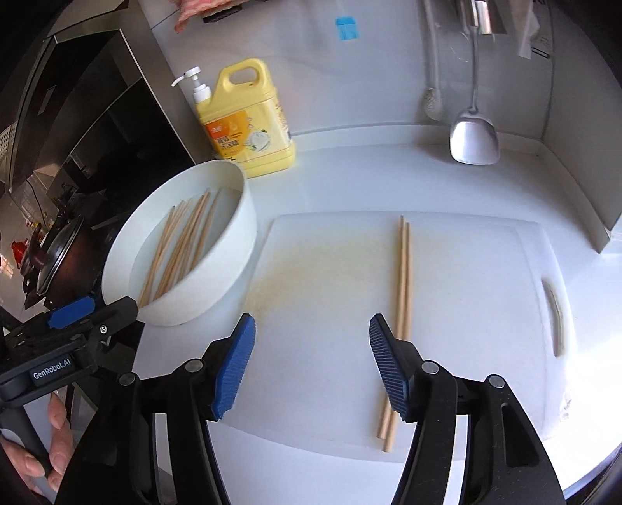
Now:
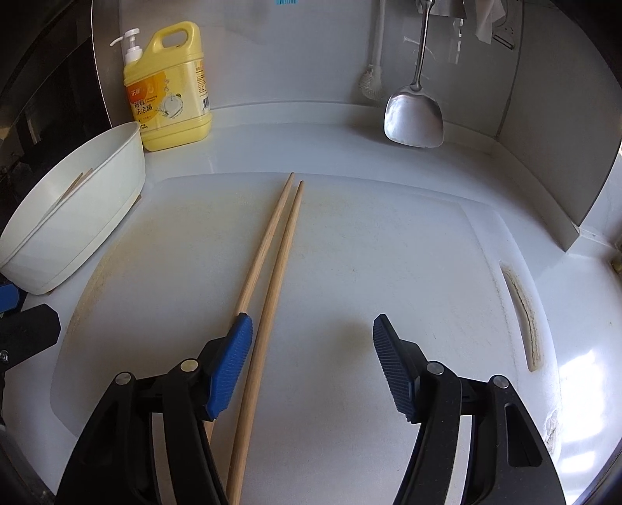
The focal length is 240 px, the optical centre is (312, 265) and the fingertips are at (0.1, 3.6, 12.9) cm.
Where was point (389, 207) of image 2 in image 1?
[465, 238]
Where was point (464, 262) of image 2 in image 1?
[516, 281]
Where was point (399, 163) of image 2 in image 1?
[465, 182]
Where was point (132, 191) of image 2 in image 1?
[254, 230]
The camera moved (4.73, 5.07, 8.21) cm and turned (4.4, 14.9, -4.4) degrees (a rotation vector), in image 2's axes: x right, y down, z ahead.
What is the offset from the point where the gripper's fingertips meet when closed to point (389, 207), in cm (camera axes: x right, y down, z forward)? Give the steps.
Match in image 1: (465, 238)
Lens distortion: noticeable, but triangulation still works here
Without the rotation = (465, 238) rotated by (-4.4, -14.9, 4.4) degrees = (389, 267)
Shift in y = 267 − 207 = 60 px
Pixels from centre = 267 − 265 = 2 px
Depth = (focal length × move down − pixels from centre × move ahead) ÷ shift = (240 × 5.07 − 2 × 8.21) ÷ 60 = (1216.8 − 16.42) ÷ 60 = 1200.38 ÷ 60 = 20.0 cm
Right of the camera ≈ 6.8 cm
Down from the camera ≈ -5.1 cm
Offset = (right, down, depth) − fingertips = (6.8, -5.1, 20.0) − (0.1, 3.6, 12.9) = (6.7, -8.7, 7.1) cm
Between the fingers? no
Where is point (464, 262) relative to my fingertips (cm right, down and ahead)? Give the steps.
Match in image 1: (516, 281)
Lens distortion: too large to triangulate
Depth ≈ 15.7 cm
Right of the camera ≈ 11.6 cm
Down from the camera ≈ -0.2 cm
Offset = (right, down, depth) − fingertips = (11.6, -0.2, 15.7) − (0.1, 3.6, 12.9) = (11.5, -3.8, 2.8) cm
Between the fingers? no
